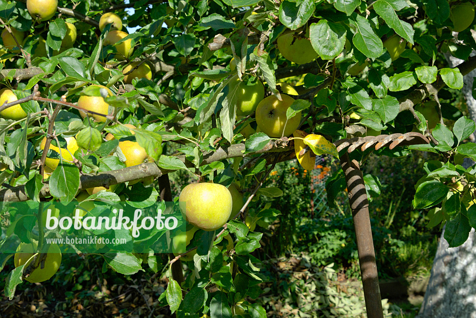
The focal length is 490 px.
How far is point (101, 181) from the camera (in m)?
0.69
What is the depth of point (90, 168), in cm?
74.7
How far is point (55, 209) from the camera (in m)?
0.79
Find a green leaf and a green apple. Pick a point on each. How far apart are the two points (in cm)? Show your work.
Green leaf: pixel (365, 37), depth ≈ 69.4 cm
Green apple: pixel (206, 204), depth ≈ 74.8 cm
Gap across the image ≈ 33.2 cm
Depth gap = 74.8 − 69.4 = 5.4 cm
Total distance = √(gap across the image² + depth gap²) = √(33.2² + 5.4²) = 33.6 cm
